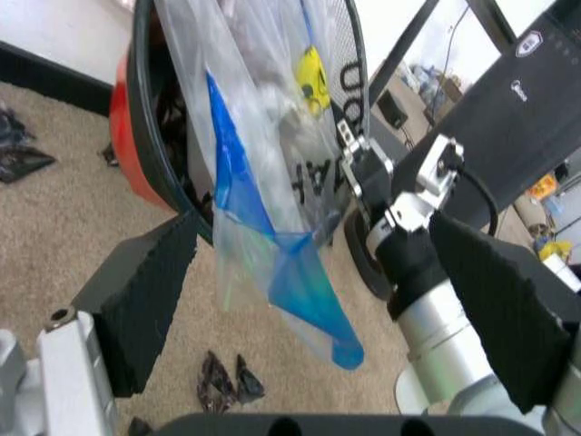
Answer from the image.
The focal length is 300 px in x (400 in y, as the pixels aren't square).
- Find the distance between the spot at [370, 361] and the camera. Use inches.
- Around 26.8 inches
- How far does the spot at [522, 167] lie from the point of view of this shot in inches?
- Around 24.1 inches
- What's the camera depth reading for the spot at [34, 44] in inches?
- Around 17.0 inches
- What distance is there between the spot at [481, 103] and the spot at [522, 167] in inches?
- Around 5.3 inches
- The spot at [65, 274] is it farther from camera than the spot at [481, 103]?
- Nope
